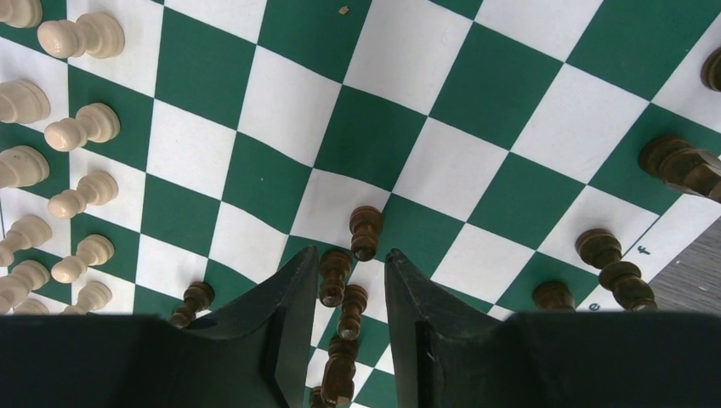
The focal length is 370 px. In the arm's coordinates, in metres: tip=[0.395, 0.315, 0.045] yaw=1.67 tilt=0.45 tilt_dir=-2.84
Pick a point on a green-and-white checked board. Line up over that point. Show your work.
Green-and-white checked board: at (464, 114)
Spot straight below the gripper: (349, 247)
Gap right in the image ≈ 0.043 m
Gap up in the image ≈ 0.052 m
Image right, in the arm's axes = (cos(yaw), sin(yaw)) = (cos(1.67), sin(1.67)) = (-0.099, 0.995)
Image up, in the arm's axes = (-sin(yaw), cos(yaw)) = (-0.995, -0.099)
Move = gap right × image right + gap up × image up = 0.043 × (-0.099, 0.995) + 0.052 × (-0.995, -0.099) = (-0.056, 0.038) m
Goal = tip + move = (0.395, 0.315) + (-0.056, 0.038) = (0.339, 0.353) m
Length of the move = √((-0.056)² + 0.038²) = 0.068 m
Lined up to begin with (within 0.02 m)? 0.068 ≥ 0.02, so no
